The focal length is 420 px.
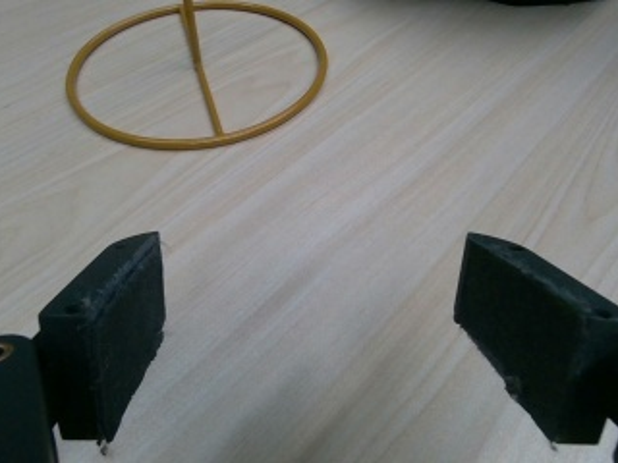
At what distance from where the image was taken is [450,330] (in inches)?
6.30

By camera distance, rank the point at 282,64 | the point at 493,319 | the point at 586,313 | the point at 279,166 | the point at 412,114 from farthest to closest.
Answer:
the point at 282,64 > the point at 412,114 > the point at 279,166 > the point at 493,319 > the point at 586,313

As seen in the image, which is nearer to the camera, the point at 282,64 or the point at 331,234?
the point at 331,234

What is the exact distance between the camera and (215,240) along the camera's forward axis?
180 mm

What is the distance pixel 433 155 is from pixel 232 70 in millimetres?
132

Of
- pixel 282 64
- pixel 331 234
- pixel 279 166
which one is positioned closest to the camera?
pixel 331 234

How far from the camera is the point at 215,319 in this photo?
158 mm

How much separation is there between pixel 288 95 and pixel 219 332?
0.148 metres

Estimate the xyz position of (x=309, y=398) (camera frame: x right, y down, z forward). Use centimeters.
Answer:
(0.0, 5.7, 14.3)

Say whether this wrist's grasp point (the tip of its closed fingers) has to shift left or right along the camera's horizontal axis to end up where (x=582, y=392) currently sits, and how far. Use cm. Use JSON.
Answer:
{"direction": "right", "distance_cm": 4.4}

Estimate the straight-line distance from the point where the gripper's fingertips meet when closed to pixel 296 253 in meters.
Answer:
0.064

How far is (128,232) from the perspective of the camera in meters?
0.181

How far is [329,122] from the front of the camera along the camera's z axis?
0.230m

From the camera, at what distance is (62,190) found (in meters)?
0.194

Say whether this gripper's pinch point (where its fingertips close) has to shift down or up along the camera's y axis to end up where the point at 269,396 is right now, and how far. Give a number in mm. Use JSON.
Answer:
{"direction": "down", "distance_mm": 49}

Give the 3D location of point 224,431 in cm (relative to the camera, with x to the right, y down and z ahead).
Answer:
(-2.8, 6.5, 13.5)

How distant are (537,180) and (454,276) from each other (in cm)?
7.5

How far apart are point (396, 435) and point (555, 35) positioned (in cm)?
28.3

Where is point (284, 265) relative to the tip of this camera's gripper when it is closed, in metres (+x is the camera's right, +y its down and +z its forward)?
(-0.010, 0.006, 0.060)

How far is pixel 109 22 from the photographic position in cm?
29.0

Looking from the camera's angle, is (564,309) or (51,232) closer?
(564,309)

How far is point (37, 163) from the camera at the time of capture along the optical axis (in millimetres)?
204

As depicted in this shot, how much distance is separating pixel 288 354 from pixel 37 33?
291 mm

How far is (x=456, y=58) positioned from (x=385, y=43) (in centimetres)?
4.6

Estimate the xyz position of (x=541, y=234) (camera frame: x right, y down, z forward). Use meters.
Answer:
(0.100, 0.001, 0.189)

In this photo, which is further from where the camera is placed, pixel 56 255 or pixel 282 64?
pixel 282 64

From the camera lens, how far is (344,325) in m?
0.159
